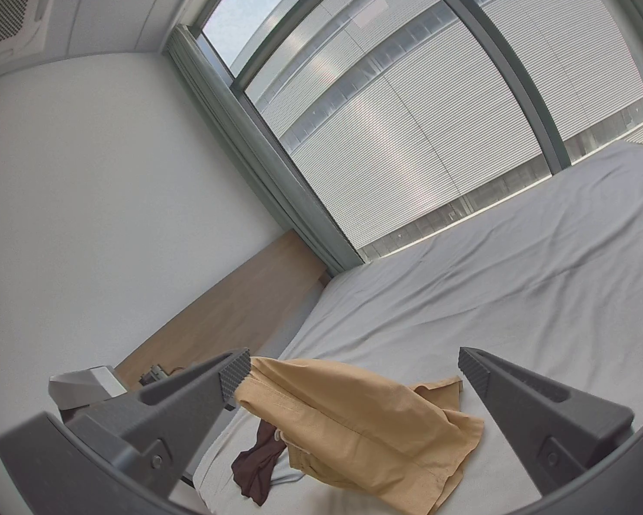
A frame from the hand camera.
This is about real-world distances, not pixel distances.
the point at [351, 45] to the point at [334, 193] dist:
0.96 metres
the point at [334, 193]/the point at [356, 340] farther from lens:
The point at [334, 193]
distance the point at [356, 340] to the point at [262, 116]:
1.62 metres
